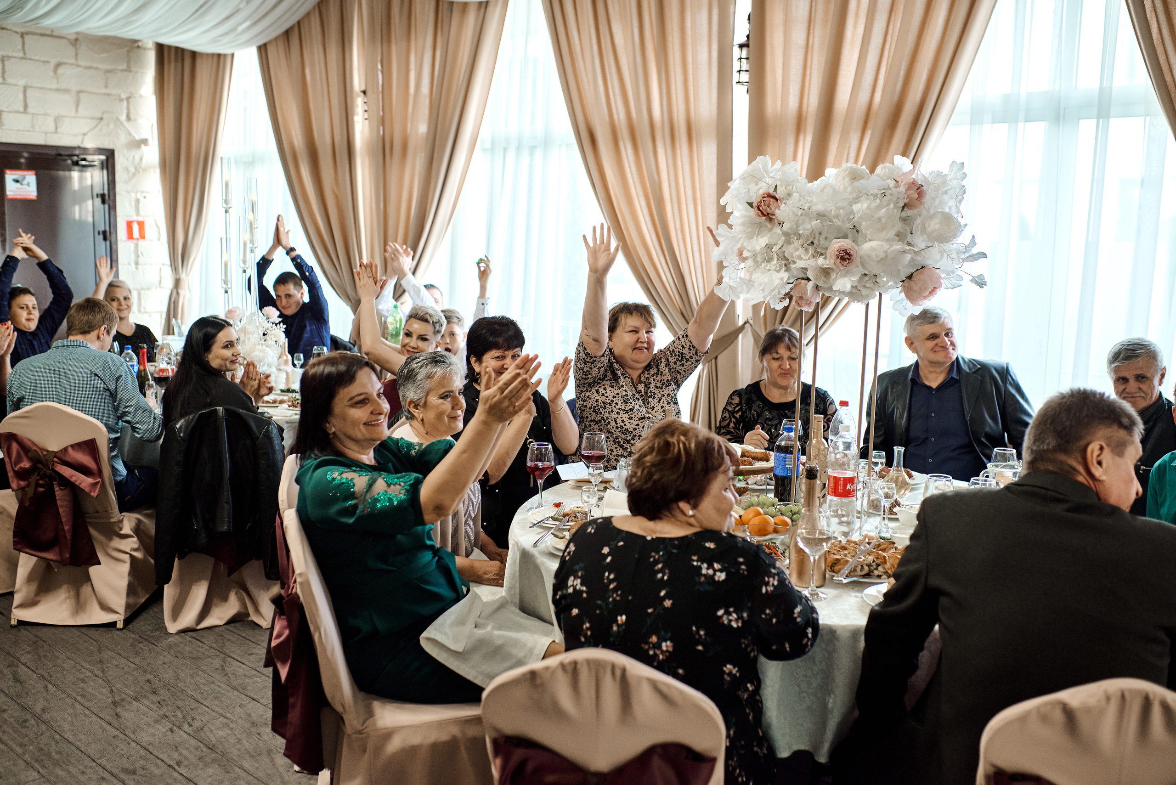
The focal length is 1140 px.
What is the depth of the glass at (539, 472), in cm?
354.1
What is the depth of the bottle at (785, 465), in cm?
338.6
